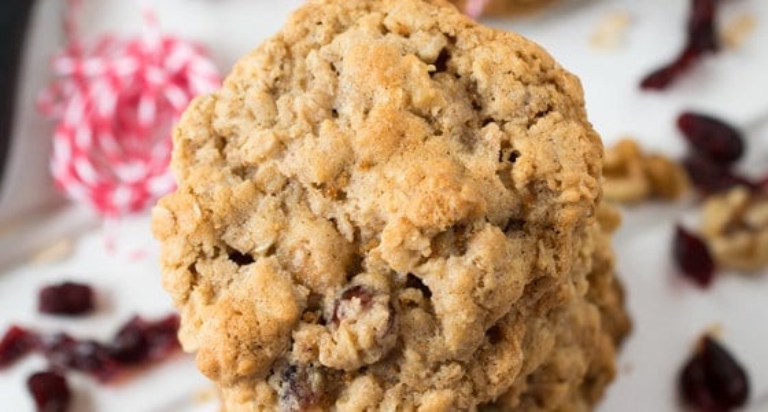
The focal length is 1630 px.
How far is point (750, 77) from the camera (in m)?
0.35
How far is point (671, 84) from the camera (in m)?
0.35
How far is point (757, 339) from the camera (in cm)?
33.1
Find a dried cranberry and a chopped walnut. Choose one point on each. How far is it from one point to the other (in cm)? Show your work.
Dried cranberry: pixel (80, 356), depth ≈ 33.2 cm
Chopped walnut: pixel (641, 175), depth ≈ 33.7 cm
Offset in the image plane ≈ 12.1 cm
Depth offset = 33.7 - 33.2 = 0.5 cm
Straight-line distance = sqrt(offset in the image plane^2 + depth offset^2) = sqrt(12.1^2 + 0.5^2) = 12.1 cm
